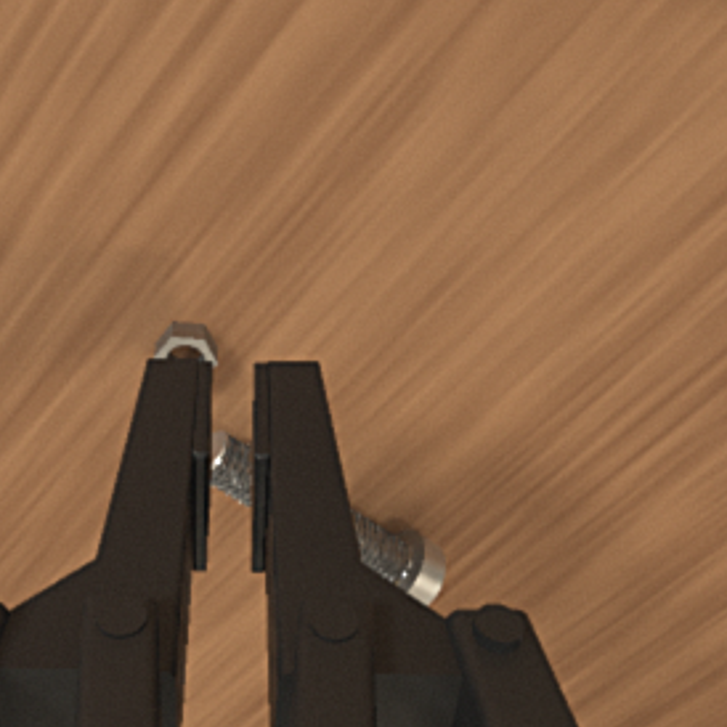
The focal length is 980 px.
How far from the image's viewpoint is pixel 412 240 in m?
0.163

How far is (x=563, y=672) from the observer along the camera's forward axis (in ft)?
0.769

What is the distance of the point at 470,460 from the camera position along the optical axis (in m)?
0.194

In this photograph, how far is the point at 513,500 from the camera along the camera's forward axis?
20.1 centimetres

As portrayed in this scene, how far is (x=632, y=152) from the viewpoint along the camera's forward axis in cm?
15.8

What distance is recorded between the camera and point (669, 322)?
0.179 metres

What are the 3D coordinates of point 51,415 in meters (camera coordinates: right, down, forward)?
(-0.058, 0.010, 0.177)

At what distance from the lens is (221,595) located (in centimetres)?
21.0

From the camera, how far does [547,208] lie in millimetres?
162

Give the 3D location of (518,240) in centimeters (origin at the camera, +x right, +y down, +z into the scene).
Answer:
(2.5, -2.1, 16.5)
